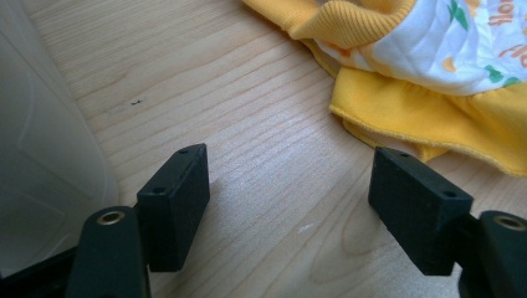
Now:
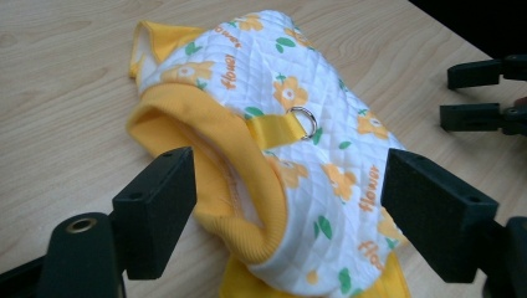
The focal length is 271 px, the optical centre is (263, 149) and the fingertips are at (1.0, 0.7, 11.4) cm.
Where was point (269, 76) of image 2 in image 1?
out of view
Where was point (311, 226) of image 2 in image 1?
[444, 7]
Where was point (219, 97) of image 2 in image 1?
out of view
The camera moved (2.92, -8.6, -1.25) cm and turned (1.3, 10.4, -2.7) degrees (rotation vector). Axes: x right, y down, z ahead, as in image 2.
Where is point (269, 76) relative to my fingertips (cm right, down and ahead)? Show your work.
In image 1: out of view, so can't triangulate
Depth ≈ 18.4 cm
Right of the camera = (x − centre x) × depth ÷ focal length = (269 − 263) × 18.4 ÷ 271 = 0.4 cm
Down from the camera = (y − centre y) × depth ÷ focal length = (76 − 149) × 18.4 ÷ 271 = -5.0 cm
Offset = (right, down, depth) − fingertips = (0.4, -5.0, 18.4) − (1.0, 0.7, 11.4) = (-0.6, -5.7, 7.0) cm
Would closing now pinch that exact spot? no
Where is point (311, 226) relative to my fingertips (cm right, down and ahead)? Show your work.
In image 1: (444, 7)
Lens distortion: small
Corrected for the turn = (444, 7) rotated by (-1.3, -10.4, 2.7) degrees = (384, 34)
Shift in y = 34 − 226 = -192 px
Pixels from centre = 34 − 149 = -115 px
Depth = (focal length × move down − pixels from centre × move ahead) ÷ shift = (271 × (-8.6) − (-115) × (-1.25)) ÷ (-192) = (-2330.6 − 143.75) ÷ (-192) = -2474.35 ÷ (-192) = 12.9 cm
Right of the camera = (x − centre x) × depth ÷ focal length = (311 − 263) × 12.9 ÷ 271 = 2.3 cm
Down from the camera = (y − centre y) × depth ÷ focal length = (226 − 149) × 12.9 ÷ 271 = 3.7 cm
Offset = (right, down, depth) − fingertips = (2.3, 3.7, 12.9) − (1.0, 0.7, 11.4) = (1.3, 3.0, 1.5) cm
Would closing now pinch that exact spot? no
